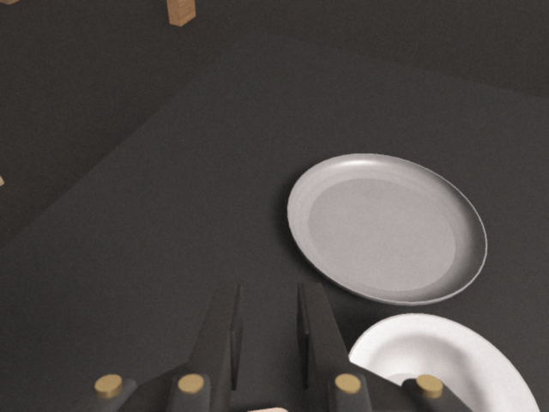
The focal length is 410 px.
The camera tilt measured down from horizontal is 46 degrees.
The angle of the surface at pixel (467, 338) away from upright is 6 degrees.
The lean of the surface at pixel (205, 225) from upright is 90 degrees.
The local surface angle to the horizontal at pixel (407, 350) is 51 degrees.
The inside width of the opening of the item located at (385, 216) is 8.0 inches.
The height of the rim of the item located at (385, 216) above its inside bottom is 0.7 inches.
